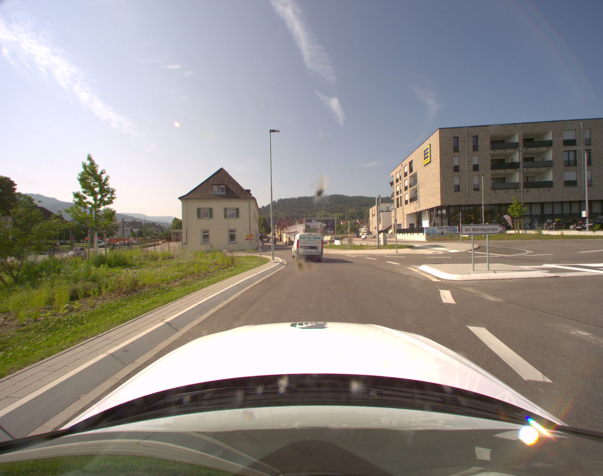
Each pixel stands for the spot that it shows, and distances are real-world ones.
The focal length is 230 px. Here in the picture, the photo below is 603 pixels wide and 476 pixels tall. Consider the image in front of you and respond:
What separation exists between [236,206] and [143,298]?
33.1m

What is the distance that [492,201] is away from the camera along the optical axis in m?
35.1

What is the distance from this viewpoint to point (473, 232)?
8.78m

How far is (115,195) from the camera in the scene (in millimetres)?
13260

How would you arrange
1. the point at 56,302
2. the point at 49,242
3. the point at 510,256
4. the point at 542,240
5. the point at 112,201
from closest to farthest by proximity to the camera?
the point at 56,302 → the point at 49,242 → the point at 112,201 → the point at 510,256 → the point at 542,240

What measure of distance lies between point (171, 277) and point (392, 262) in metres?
11.5

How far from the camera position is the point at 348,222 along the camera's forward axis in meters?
25.3

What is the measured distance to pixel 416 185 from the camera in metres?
45.0

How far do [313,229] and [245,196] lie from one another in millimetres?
14516

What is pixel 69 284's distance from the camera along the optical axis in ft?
17.5

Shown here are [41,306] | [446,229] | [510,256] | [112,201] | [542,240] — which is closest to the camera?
[41,306]

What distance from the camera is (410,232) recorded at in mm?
39677

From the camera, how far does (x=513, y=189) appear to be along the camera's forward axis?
114 feet

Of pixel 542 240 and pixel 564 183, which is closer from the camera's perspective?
pixel 542 240

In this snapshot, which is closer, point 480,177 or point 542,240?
point 542,240

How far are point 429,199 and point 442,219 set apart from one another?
8343 mm

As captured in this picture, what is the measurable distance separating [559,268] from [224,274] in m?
14.3

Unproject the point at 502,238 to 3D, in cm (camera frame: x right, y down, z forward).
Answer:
(2365, 18, 2709)

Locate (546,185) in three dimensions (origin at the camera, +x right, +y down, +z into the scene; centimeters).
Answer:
(3677, -769, 3442)

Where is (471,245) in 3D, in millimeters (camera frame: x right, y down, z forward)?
(15670, 793, 21314)

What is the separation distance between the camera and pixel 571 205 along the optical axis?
3594 cm

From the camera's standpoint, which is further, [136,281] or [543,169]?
[543,169]

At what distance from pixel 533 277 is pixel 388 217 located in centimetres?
6531
